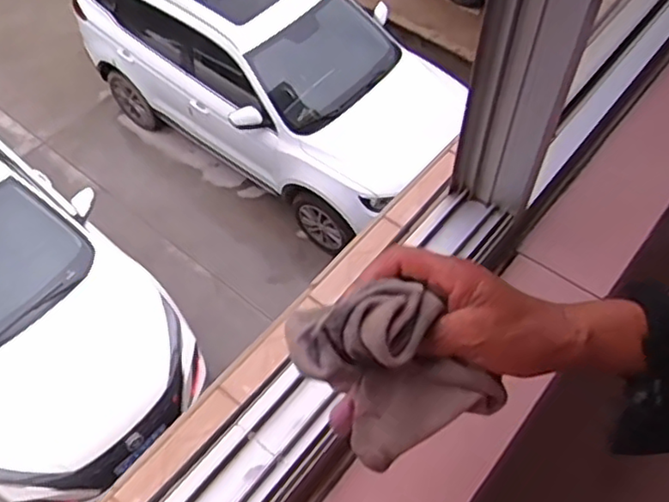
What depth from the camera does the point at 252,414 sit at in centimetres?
54.1

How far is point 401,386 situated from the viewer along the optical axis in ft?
1.266

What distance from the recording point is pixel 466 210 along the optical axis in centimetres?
66.2

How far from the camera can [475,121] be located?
60.1 centimetres

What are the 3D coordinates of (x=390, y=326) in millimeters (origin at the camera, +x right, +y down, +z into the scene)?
(30, 41, 347)

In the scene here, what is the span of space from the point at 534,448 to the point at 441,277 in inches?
11.40

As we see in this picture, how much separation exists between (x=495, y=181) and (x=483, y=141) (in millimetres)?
49

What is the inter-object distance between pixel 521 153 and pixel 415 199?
0.137 metres

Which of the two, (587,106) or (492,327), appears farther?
(587,106)

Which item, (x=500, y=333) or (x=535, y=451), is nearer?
(x=500, y=333)

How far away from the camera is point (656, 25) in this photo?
3.026ft

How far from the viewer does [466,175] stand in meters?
0.649

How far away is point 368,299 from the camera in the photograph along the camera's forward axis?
353 mm

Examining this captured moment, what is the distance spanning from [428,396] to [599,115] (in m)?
0.775

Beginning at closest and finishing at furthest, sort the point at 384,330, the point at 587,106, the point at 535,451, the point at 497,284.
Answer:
the point at 384,330, the point at 497,284, the point at 535,451, the point at 587,106

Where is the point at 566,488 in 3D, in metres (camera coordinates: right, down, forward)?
(0.211, 0.216, 0.578)

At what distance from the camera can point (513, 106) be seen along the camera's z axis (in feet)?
1.895

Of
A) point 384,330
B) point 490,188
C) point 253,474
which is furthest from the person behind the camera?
point 490,188

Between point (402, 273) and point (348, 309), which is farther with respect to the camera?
point (402, 273)

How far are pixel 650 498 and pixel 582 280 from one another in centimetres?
20.6

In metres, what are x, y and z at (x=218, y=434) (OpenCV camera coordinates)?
(-0.099, 0.157, 0.543)

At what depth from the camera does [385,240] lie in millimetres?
680

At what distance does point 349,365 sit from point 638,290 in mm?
185
